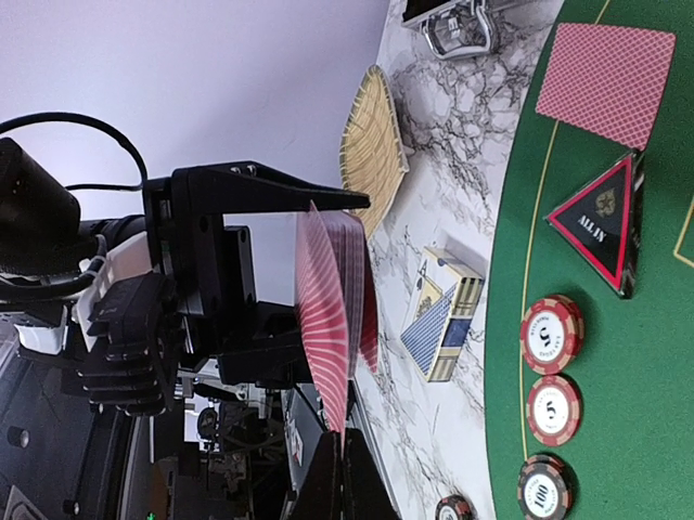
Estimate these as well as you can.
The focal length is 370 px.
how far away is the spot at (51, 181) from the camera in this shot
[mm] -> about 153 mm
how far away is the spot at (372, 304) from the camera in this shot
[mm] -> about 139 mm
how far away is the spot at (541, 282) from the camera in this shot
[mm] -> about 194 mm
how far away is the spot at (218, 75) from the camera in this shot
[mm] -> about 511 mm
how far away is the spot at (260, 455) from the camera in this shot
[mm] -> about 2988 mm
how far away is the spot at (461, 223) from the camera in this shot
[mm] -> about 286 mm
